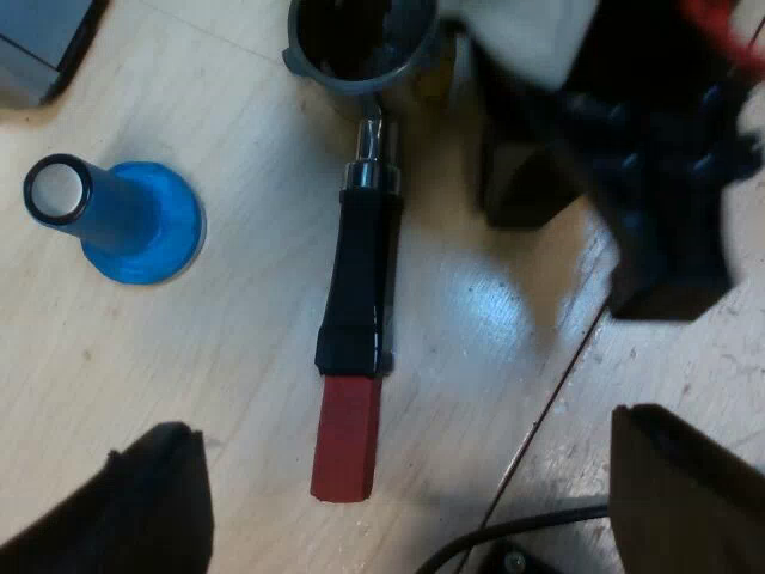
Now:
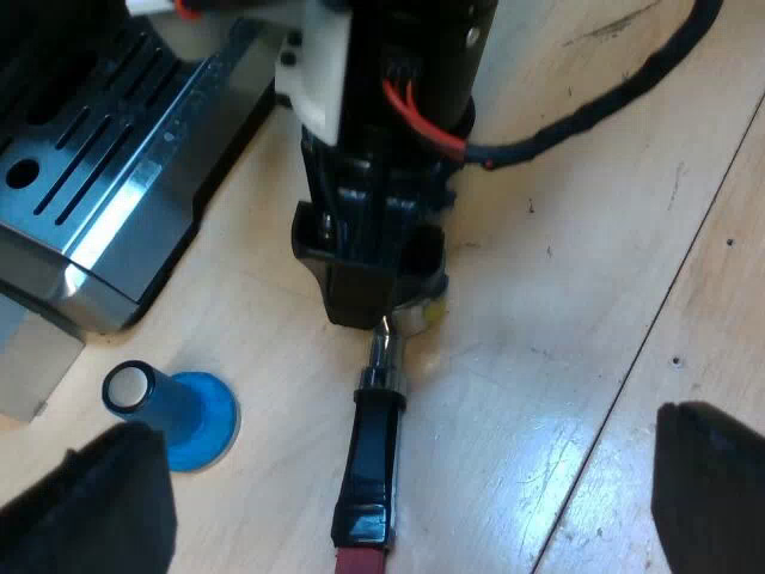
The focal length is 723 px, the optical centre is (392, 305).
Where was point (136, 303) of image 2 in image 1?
[56, 69]
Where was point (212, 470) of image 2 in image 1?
[177, 283]
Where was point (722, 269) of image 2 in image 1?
out of view
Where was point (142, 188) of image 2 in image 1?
out of view
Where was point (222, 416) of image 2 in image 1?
[184, 219]
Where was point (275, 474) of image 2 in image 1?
[254, 287]
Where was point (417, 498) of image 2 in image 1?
[424, 314]
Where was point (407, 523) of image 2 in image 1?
[411, 342]
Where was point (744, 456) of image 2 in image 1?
on the gripper
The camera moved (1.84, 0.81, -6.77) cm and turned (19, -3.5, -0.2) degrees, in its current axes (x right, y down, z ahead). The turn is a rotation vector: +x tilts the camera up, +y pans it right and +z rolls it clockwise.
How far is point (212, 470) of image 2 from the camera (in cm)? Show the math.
In image 1: (177, 283)
Lens distortion: small
Corrected for the turn = (177, 283) rotated by (-19, 3.5, 0.2) degrees = (216, 527)
Disparity in y = 527 − 470 = 57 px
Pixels from centre = 527 − 305 = 222 px
Depth = (focal length × move down − pixels from centre × move ahead) / disparity = (723 × 0.81 − 222 × (-6.77)) / 57 = (585.63 − (-1502.94)) / 57 = 2088.57 / 57 = 36.6 cm
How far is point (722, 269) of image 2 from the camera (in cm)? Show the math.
In image 1: out of view, so can't triangulate
Depth ≈ 36.2 cm
